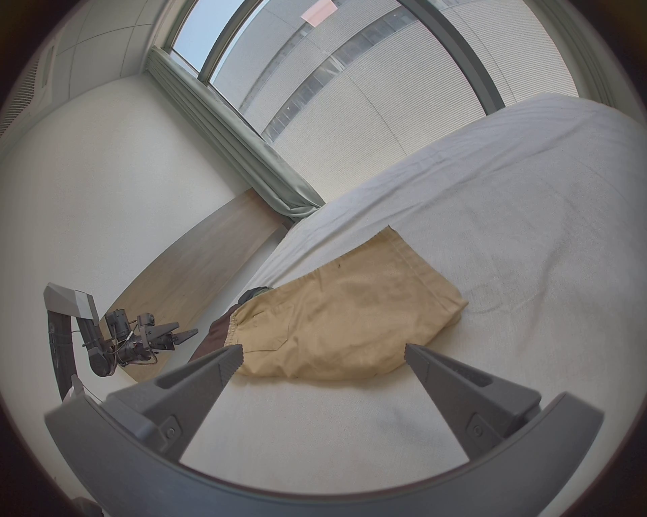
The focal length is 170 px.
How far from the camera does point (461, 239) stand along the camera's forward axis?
0.708 ft

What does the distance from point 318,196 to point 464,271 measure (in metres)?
1.25

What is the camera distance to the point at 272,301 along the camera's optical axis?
0.42 metres

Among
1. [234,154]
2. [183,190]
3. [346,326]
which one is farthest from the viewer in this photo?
[234,154]

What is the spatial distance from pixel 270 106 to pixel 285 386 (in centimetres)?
154.1

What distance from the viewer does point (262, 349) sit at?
0.30 meters

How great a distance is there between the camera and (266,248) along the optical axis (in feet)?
4.24

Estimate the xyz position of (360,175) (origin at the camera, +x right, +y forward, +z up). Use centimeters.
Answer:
(25.8, 113.2, 58.3)

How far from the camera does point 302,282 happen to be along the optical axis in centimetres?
40.7

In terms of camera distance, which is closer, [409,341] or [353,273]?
[409,341]

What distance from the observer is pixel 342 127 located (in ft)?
3.15

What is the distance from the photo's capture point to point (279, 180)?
3.965ft

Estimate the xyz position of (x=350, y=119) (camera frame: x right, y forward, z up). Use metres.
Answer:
(0.174, 0.917, 0.881)

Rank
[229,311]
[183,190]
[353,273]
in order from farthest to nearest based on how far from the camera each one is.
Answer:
[183,190]
[229,311]
[353,273]

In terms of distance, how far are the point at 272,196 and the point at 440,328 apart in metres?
1.32

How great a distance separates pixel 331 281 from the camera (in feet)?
1.19

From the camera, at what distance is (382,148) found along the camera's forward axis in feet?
3.18

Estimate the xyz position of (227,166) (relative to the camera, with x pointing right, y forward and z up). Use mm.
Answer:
(-793, 1228, 770)

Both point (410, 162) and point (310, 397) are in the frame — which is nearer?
point (310, 397)

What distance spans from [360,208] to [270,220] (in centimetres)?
87.9

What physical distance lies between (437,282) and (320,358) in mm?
172

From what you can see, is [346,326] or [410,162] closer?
[346,326]

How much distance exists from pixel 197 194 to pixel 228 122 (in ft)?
1.88
